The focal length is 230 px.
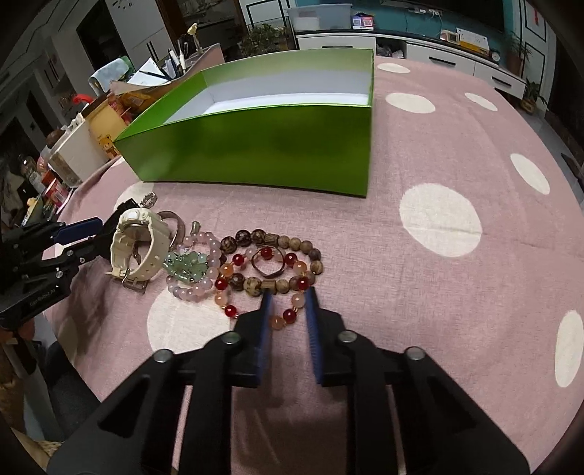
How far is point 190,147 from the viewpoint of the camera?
16.8cm

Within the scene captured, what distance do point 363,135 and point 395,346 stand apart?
4.80 inches

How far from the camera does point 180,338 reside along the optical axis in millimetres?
130

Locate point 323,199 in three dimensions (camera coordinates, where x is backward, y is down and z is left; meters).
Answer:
(-0.169, -0.029, -0.027)

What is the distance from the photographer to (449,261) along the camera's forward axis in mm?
121

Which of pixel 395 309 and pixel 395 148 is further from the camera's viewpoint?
pixel 395 148

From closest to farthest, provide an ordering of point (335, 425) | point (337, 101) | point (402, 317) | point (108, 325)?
point (335, 425) < point (402, 317) < point (108, 325) < point (337, 101)

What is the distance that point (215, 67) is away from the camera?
0.890 ft

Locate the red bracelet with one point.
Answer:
(303, 283)

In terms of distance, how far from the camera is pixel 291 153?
5.79 inches

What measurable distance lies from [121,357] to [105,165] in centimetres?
37.7

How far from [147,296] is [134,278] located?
0.018m

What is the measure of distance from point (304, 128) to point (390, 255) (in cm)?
9.6

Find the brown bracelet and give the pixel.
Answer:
(283,242)

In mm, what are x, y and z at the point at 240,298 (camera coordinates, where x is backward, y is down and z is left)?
(-139, 39, 31)

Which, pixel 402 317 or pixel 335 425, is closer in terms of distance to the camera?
pixel 335 425

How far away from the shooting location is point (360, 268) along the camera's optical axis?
13.4 centimetres

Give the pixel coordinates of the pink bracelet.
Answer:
[213,263]

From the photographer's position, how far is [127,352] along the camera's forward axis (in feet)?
0.415

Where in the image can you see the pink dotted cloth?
(456, 256)

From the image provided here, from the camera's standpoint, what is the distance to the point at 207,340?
0.414ft
